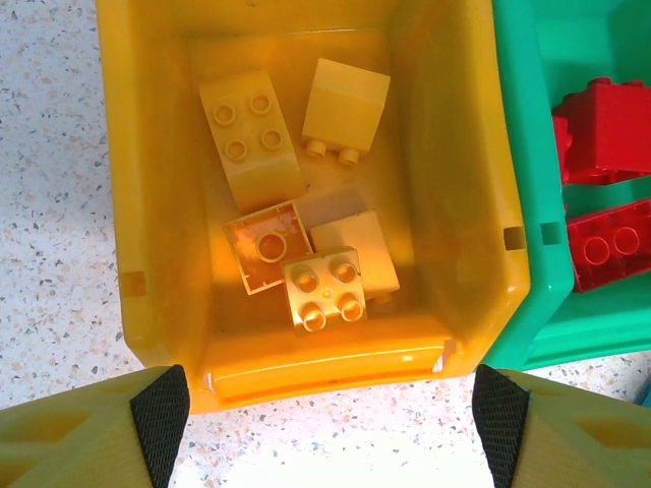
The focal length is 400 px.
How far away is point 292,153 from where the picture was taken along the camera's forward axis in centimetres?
17.2

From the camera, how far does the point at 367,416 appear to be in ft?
0.633

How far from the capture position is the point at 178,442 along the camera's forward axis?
3.52 inches

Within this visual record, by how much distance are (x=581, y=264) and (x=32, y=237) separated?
25.4cm

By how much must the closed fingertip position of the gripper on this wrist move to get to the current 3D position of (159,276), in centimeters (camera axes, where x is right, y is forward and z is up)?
(-5.0, 2.3, 2.5)

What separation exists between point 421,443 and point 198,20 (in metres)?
0.226

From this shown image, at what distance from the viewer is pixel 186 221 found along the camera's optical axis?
152 millimetres

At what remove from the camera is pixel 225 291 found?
18.7cm

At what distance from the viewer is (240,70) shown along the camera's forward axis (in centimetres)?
19.0

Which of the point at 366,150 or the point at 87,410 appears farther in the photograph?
the point at 366,150

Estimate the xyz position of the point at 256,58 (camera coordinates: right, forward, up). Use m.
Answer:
(-0.033, 0.191, 0.090)

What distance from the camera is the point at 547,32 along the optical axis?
8.09 inches

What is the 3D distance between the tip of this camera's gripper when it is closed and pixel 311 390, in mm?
69

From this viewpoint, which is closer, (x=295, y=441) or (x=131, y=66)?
(x=131, y=66)

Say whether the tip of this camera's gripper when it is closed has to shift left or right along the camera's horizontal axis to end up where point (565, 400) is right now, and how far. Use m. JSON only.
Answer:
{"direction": "right", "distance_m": 0.043}

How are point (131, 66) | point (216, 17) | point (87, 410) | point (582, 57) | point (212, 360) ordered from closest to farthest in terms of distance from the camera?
point (87, 410) → point (131, 66) → point (212, 360) → point (216, 17) → point (582, 57)

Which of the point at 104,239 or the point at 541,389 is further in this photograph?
the point at 104,239

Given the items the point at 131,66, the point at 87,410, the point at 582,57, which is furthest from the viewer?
the point at 582,57

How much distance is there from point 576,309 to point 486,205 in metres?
0.078

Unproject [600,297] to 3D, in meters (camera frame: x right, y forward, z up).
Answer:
(0.121, 0.173, -0.024)

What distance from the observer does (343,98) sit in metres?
0.166

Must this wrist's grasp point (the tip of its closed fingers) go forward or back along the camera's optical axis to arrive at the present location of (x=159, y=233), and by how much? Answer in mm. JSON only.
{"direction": "forward", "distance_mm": 27}

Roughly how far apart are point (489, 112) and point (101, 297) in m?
0.181

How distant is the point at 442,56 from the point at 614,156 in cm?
9.5

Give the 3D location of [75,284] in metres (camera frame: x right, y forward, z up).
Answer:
(-0.117, 0.183, -0.019)

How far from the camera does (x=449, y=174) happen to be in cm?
14.7

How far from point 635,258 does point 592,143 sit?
5.8 cm
